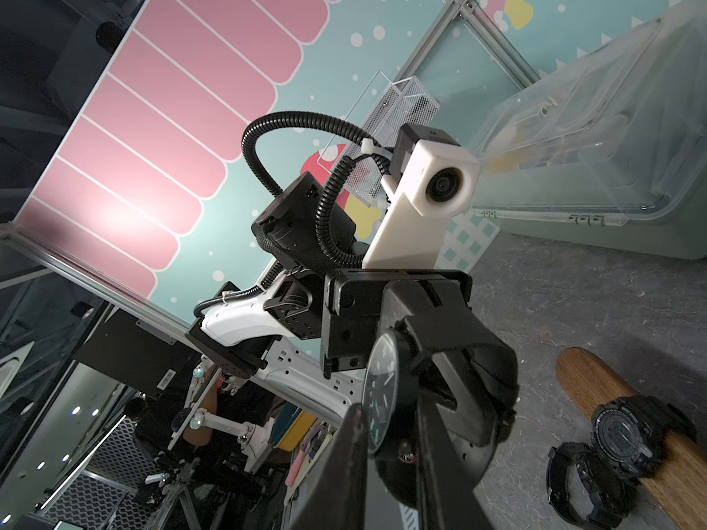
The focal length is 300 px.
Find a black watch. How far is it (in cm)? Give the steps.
Position in the image: (632, 422)
Endpoints: (603, 459), (669, 404)
Size in pixels = √((669 - 603)² + (459 - 404)²) = 86 px
Physical size ≈ 7.2 cm
Distance = focal length × physical size / size in pixels = 300 × 7.2 / 86 = 25.1 cm
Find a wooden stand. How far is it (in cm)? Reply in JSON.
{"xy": [697, 494], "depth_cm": 21.2}
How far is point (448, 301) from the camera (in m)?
0.161
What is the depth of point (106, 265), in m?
0.715
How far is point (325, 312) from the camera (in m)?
0.179
